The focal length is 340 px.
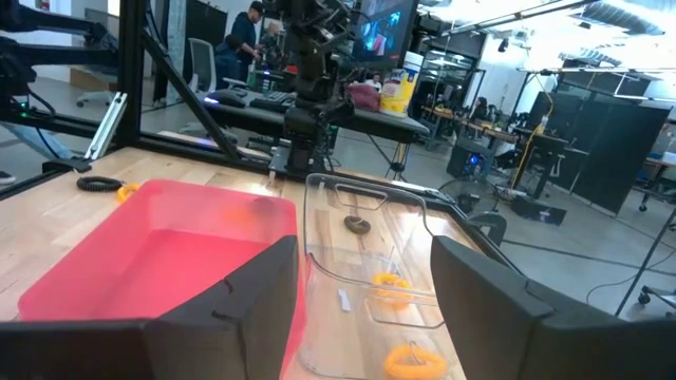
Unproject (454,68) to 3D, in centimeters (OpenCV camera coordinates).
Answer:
(170.4, -177.2, 487.6)

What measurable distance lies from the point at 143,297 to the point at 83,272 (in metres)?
0.058

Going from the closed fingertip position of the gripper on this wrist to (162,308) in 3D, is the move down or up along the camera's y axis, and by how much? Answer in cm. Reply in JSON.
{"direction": "down", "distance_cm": 9.2}

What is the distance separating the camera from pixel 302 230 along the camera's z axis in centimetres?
54.7

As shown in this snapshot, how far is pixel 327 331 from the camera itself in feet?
1.133

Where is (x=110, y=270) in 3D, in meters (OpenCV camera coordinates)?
(-0.223, 0.078, 0.334)

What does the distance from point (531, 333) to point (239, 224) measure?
436mm

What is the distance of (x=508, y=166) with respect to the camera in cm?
415.4

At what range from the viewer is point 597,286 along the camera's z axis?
2573 mm

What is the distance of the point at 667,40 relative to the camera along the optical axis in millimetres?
4239

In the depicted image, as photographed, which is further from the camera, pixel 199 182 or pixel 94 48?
pixel 94 48

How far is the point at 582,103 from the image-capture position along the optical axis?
180.09 inches

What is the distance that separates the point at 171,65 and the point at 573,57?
5.510 meters

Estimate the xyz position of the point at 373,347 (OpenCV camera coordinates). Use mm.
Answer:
(37, 157, 340)

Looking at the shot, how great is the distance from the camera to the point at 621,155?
447.9cm

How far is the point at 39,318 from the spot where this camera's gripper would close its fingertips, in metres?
0.266

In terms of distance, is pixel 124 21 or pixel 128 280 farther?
pixel 124 21

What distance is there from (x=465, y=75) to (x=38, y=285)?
17.635ft

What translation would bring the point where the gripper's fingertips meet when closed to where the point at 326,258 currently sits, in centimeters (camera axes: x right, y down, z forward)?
(-2.3, 7.6, 37.4)

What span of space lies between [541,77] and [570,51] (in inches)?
19.02

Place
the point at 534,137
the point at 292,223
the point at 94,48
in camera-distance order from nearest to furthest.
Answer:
the point at 292,223 < the point at 94,48 < the point at 534,137

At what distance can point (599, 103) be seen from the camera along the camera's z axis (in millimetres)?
4522

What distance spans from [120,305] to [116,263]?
53mm

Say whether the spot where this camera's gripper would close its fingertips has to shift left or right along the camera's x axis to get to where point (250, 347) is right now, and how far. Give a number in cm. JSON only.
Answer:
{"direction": "left", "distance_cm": 2.6}

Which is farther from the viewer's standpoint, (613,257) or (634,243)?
(634,243)

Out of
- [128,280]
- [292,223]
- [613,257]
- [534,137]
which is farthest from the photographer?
[534,137]

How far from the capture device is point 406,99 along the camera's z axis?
3.800 ft
